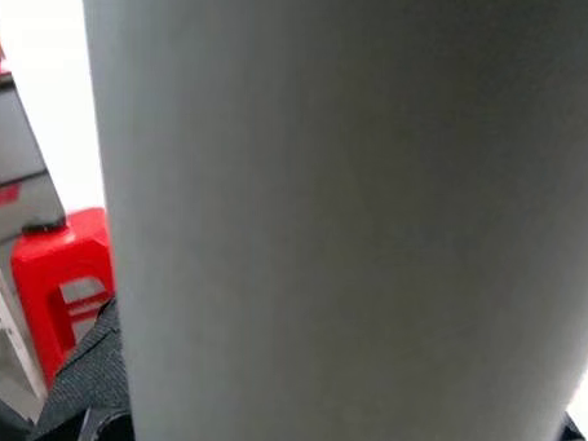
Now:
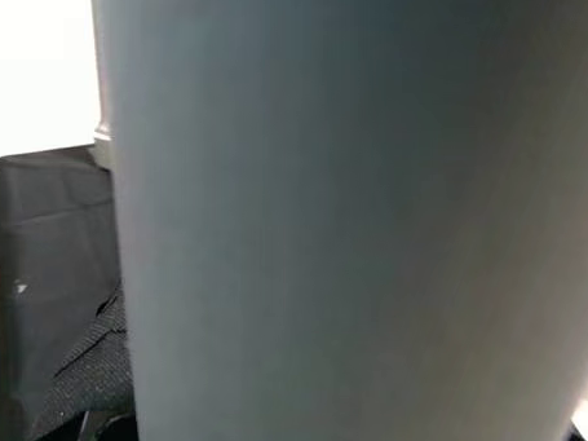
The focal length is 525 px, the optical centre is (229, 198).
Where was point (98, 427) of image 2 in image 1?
on the gripper
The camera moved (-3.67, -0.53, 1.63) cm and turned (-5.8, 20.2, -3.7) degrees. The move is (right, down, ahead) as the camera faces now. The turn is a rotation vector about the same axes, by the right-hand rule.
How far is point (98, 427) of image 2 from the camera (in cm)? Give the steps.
Same point in image 1: it moves with the camera, so can't triangulate
Estimated depth ≈ 6.5 cm
